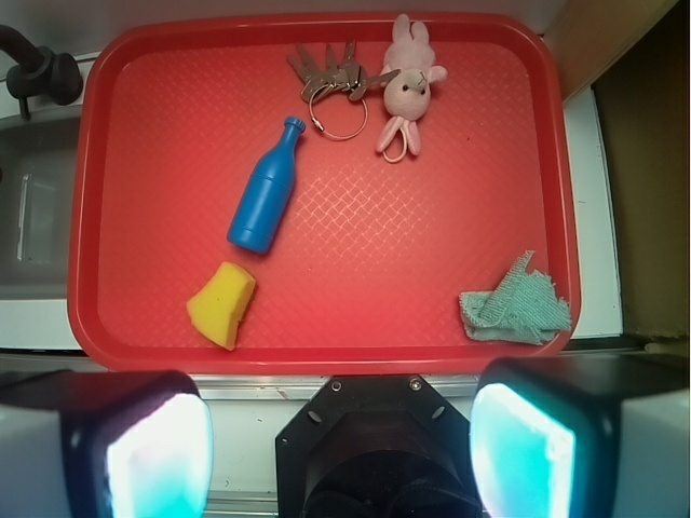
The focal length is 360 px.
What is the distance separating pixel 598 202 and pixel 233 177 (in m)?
0.319

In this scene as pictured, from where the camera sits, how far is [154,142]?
313mm

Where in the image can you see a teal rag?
[515, 307]

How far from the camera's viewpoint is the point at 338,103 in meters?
0.311

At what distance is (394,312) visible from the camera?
0.973ft

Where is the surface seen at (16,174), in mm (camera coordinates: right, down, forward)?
(-308, -89, 325)

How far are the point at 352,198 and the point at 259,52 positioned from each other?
0.533 feet

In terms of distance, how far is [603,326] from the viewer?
0.942ft

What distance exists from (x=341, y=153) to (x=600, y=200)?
0.230m

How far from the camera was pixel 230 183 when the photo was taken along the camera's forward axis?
309 mm

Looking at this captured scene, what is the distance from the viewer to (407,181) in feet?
0.994

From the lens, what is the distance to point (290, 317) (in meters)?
0.296

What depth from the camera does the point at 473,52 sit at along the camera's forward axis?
1.014 ft

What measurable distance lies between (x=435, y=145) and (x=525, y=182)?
0.274ft

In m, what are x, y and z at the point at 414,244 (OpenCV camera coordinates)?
(0.072, -0.017, 0.300)
